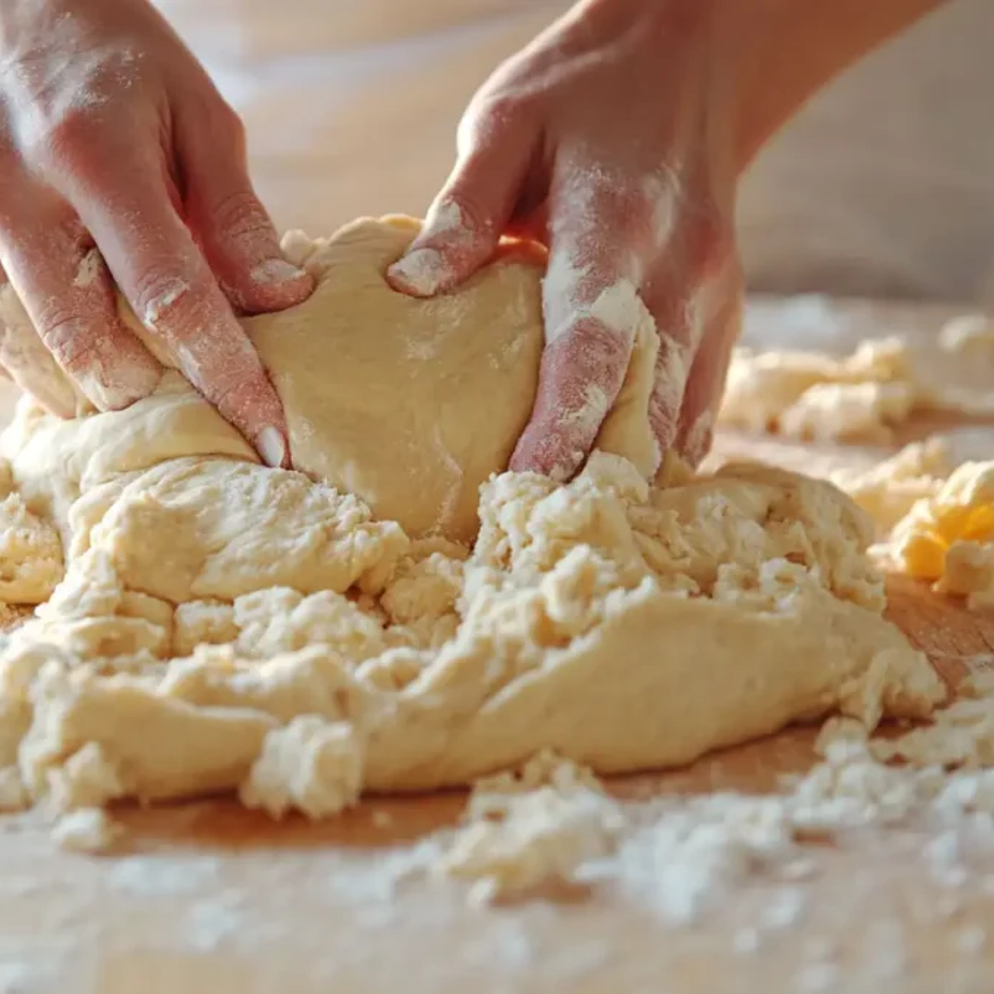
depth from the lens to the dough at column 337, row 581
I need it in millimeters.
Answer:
594mm
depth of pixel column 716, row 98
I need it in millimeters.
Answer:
682mm
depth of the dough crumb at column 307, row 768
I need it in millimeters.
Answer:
533mm
